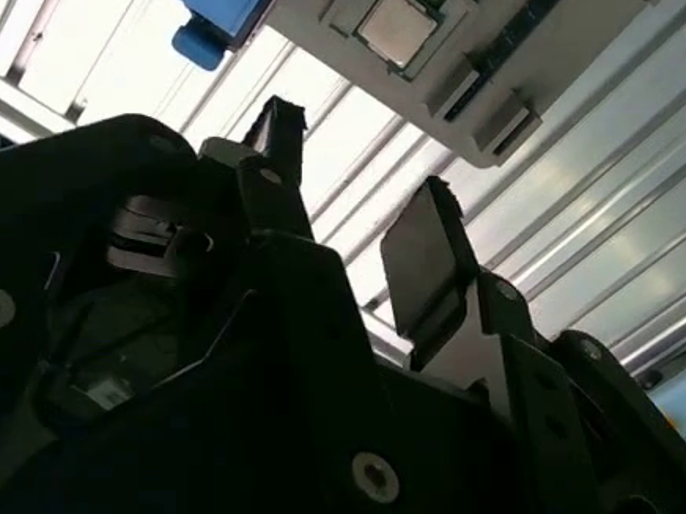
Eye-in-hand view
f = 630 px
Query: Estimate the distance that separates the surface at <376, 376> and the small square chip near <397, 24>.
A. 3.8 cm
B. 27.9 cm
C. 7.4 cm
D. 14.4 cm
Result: B. 27.9 cm
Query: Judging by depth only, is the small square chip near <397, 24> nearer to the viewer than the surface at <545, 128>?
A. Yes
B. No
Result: A. Yes
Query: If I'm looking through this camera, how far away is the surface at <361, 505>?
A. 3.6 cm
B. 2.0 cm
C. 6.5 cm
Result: C. 6.5 cm
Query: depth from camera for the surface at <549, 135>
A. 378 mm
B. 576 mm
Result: A. 378 mm
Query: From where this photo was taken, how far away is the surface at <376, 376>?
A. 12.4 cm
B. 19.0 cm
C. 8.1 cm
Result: C. 8.1 cm
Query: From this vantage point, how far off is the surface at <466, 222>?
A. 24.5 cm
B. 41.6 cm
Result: B. 41.6 cm
